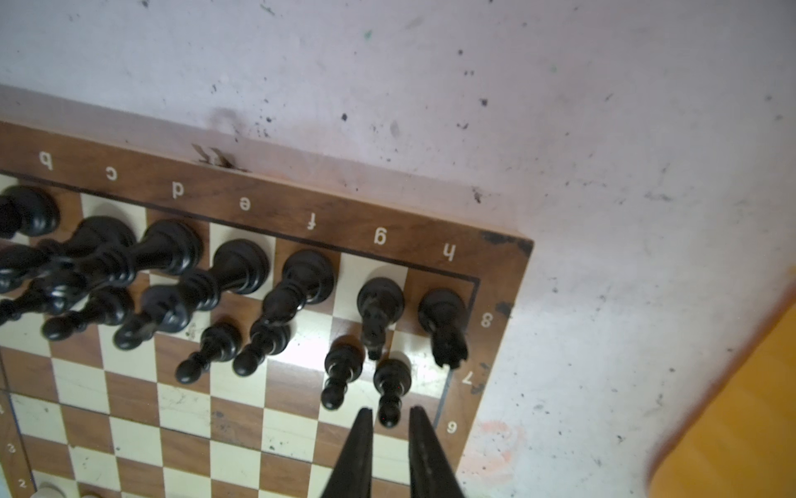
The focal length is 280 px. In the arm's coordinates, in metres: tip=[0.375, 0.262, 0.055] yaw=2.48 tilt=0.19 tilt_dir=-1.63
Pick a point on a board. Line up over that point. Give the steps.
Board: pixel (109, 431)
Where the gripper would land: (389, 406)
Offset right in the picture ≈ -0.145 m
Offset up in the picture ≈ -0.040 m
Picture right, in the arm's axes = (cos(yaw), sin(yaw)) = (cos(2.48), sin(2.48)) = (-0.789, 0.614)
Picture up, in the arm's axes = (-sin(yaw), cos(yaw)) = (-0.614, -0.789)
Move = offset right × picture right + offset up × picture up = -0.145 × (-0.789, 0.614) + (-0.040) × (-0.614, -0.789) = (0.139, -0.057) m
New position = tip + move = (0.375, 0.262) + (0.139, -0.057) = (0.514, 0.205) m
Length of the move = √(0.139² + (-0.057)²) = 0.150 m
Lined up before moving (within 0.02 m)? 0.150 ≥ 0.02, so no
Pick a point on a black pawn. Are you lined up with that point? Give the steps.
Black pawn: pixel (219, 348)
Where the gripper would land: (389, 406)
Offset right in the picture ≈ -0.069 m
Offset up in the picture ≈ 0.014 m
Picture right, in the arm's axes = (cos(yaw), sin(yaw)) = (cos(2.48), sin(2.48)) = (-0.789, 0.614)
Picture up, in the arm's axes = (-sin(yaw), cos(yaw)) = (-0.614, -0.789)
Move = offset right × picture right + offset up × picture up = -0.069 × (-0.789, 0.614) + 0.014 × (-0.614, -0.789) = (0.046, -0.053) m
New position = tip + move = (0.375, 0.262) + (0.046, -0.053) = (0.421, 0.209) m
Length of the move = √(0.046² + (-0.053)²) = 0.070 m
Lined up (within 0.02 m)? 0.070 ≥ 0.02, so no
